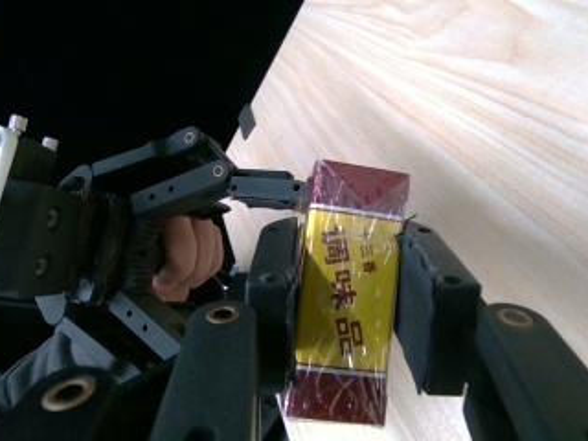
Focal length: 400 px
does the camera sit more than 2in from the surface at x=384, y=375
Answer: Yes.
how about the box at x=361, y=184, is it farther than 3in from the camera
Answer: Yes.
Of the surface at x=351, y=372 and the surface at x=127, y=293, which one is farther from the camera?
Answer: surface at x=127, y=293
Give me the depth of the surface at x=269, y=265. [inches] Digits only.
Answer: 3.2
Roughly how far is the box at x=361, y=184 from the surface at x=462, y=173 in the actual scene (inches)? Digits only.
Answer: 4.3
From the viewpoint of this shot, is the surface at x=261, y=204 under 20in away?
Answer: Yes.
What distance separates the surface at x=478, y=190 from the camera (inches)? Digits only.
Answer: 7.1
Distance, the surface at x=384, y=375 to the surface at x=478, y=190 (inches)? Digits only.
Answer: 4.8
